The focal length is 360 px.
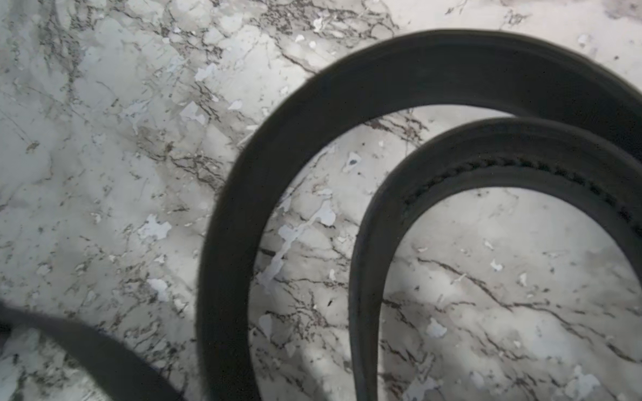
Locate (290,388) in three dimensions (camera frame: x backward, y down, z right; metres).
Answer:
(-0.128, 0.065, -0.011)

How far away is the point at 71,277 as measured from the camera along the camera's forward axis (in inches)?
6.97

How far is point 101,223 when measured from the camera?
186 millimetres

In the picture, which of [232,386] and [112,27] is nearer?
[232,386]

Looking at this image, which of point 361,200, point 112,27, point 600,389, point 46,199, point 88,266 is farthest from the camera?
point 112,27

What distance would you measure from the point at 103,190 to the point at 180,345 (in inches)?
3.52

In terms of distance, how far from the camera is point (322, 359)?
0.130 meters

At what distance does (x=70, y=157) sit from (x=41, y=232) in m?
0.039

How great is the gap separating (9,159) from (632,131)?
0.296 m

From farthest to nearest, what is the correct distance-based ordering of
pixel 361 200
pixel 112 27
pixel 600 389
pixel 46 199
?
pixel 112 27 > pixel 46 199 > pixel 361 200 > pixel 600 389

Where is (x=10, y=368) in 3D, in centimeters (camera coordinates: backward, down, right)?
(-16.6, 7.0, -13.4)

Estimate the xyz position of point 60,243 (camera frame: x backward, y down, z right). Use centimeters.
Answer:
(-18.8, 2.1, -12.4)

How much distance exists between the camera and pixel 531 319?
11.5cm

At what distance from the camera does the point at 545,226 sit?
0.127 m

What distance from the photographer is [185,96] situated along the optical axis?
0.207 m

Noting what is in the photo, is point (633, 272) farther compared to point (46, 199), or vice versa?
point (46, 199)

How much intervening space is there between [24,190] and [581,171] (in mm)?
260

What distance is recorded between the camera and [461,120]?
15.5cm

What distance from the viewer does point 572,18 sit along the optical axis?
0.162 meters

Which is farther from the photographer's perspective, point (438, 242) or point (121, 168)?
point (121, 168)

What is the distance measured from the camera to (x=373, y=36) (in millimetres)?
189

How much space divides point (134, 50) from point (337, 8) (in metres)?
0.121

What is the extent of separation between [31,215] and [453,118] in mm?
212
